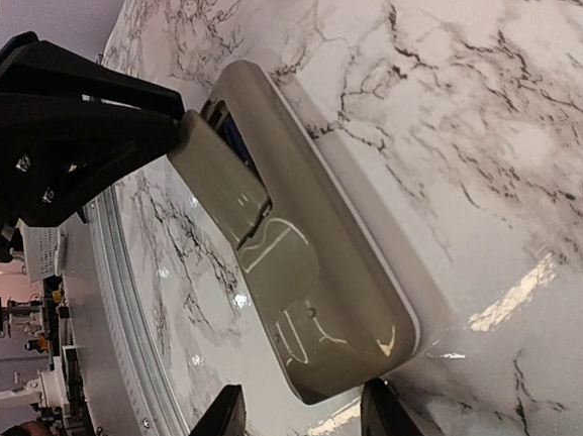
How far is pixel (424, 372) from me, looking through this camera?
About 8.7 cm

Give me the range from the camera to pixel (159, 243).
About 22.6 cm

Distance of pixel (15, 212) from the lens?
About 12.5 cm

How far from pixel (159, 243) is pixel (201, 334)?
About 7.7 cm

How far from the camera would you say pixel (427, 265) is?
About 8.9 cm

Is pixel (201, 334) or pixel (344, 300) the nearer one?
Pixel (344, 300)

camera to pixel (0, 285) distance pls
About 254.4 cm

